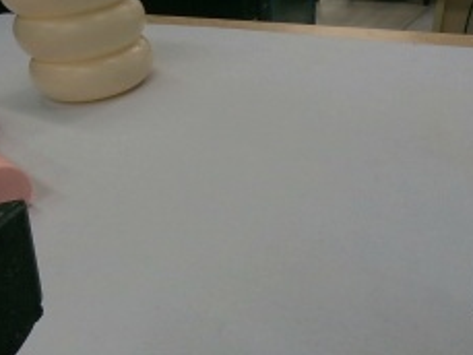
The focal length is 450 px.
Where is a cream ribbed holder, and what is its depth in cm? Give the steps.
Location: (79, 11)
Opposite edges: (15, 38), (143, 38)
Apparent span = 143 - 15 = 128 px
Real span ≈ 9.6 cm
Distance from the camera = focal length × real span / apparent span = 450 × 9.6 / 128 = 33.8 cm
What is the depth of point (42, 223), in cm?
23.6
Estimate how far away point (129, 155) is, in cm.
28.3
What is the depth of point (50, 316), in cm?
18.2
